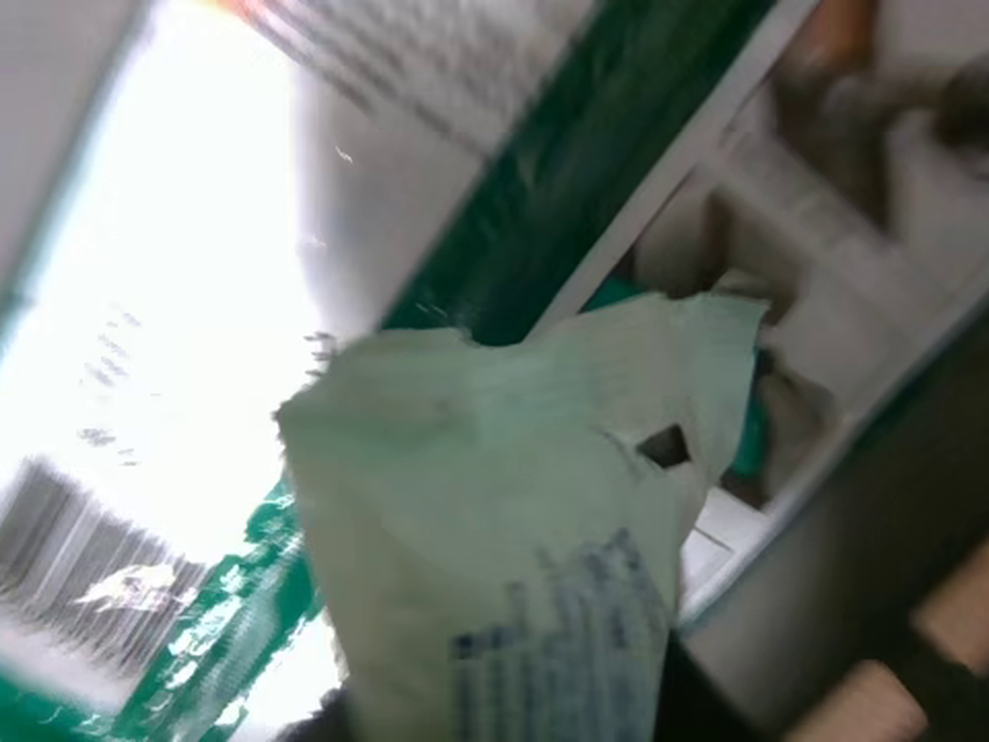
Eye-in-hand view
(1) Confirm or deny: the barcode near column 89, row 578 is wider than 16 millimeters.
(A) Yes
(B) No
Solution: (A)
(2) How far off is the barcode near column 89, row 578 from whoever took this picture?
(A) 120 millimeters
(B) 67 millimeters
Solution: (A)
